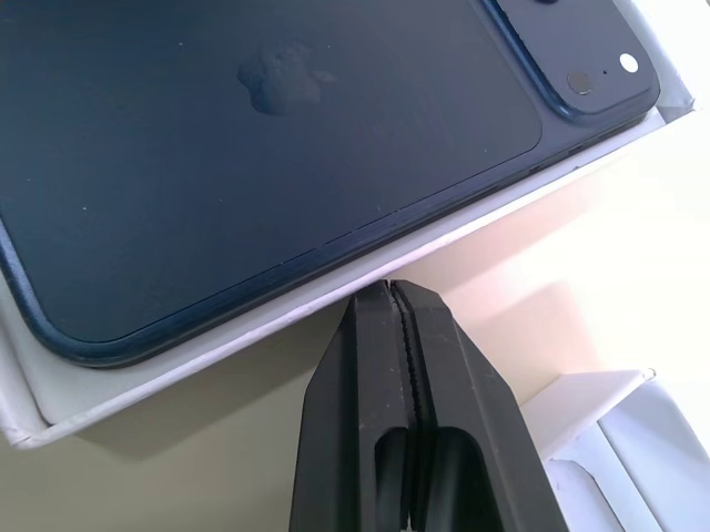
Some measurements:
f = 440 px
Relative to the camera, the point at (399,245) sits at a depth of 0.09m.
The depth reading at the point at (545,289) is 0.14m.
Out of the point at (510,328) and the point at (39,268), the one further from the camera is the point at (510,328).
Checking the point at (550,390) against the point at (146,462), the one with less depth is the point at (146,462).
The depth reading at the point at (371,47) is 0.10m.
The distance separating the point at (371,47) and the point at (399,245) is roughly 0.05m.
